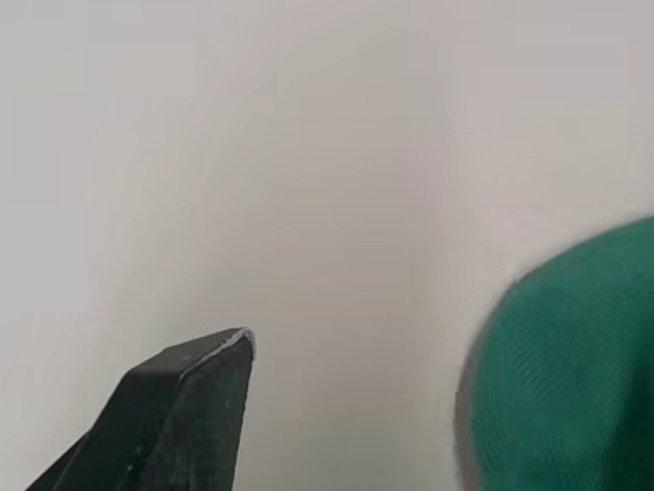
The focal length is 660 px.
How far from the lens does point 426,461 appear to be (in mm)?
115

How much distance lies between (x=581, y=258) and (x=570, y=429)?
3.5cm

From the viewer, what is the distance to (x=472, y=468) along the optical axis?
0.372ft

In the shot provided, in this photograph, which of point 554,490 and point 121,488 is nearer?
point 121,488

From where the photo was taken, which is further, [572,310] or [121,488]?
[572,310]

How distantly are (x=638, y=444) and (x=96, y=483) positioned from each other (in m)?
0.080

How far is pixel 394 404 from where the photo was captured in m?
0.121

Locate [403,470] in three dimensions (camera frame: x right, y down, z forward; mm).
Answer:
(14, 40, 114)

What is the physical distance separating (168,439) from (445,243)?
3.41 inches

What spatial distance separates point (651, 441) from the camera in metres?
0.098

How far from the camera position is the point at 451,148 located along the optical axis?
0.154 meters

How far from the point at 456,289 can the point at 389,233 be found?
0.065 feet

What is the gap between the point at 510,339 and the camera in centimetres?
11.0

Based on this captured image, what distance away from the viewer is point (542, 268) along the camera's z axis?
0.124m

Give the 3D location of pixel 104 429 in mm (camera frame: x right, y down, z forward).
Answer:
(-22, 18, 67)

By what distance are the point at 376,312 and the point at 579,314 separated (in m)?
0.041

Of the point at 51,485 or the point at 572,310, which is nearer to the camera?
the point at 51,485

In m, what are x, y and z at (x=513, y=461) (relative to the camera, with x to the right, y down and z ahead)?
(0.030, 0.035, 0.100)

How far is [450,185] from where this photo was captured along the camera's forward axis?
14.9 cm

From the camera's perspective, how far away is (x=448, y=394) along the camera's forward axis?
0.398 ft

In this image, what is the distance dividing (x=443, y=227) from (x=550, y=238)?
0.077ft
